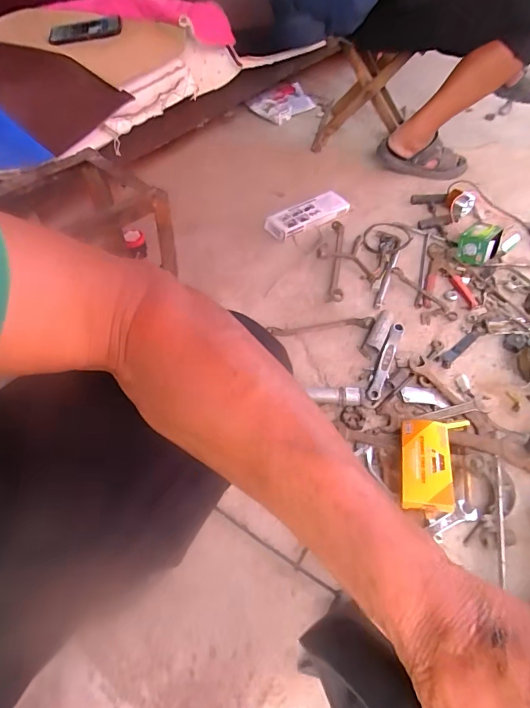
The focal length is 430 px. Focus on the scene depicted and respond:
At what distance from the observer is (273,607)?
58.2 cm

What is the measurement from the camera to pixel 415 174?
1.192 metres

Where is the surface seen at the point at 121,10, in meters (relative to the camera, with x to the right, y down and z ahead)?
(-0.362, -0.866, 1.079)

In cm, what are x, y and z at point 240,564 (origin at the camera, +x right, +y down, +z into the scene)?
(-3.6, 30.1, 61.1)

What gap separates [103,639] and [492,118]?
1706 mm

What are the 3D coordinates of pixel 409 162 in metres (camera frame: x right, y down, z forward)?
(0.402, -0.531, 1.188)

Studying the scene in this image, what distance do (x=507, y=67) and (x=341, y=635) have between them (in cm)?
120.4

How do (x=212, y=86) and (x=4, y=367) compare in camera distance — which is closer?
(x=4, y=367)

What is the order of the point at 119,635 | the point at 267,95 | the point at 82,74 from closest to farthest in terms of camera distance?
the point at 119,635 → the point at 82,74 → the point at 267,95

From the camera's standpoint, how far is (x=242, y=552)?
24.44 inches

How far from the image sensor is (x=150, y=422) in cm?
28.0

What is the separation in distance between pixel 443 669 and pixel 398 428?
23.10 inches

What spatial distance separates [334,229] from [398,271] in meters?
0.210

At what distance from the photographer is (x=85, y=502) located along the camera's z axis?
1.228 ft

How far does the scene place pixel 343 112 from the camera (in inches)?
49.45

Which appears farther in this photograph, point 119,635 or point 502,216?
point 502,216

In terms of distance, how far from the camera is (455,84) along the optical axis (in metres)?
1.033

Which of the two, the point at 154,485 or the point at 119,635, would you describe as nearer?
the point at 154,485

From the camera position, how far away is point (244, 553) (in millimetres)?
620

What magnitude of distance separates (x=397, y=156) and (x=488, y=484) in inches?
36.12

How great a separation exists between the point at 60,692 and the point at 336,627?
43.2cm

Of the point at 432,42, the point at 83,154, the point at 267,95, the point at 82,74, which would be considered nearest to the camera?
the point at 83,154

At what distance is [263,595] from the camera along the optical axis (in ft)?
1.937
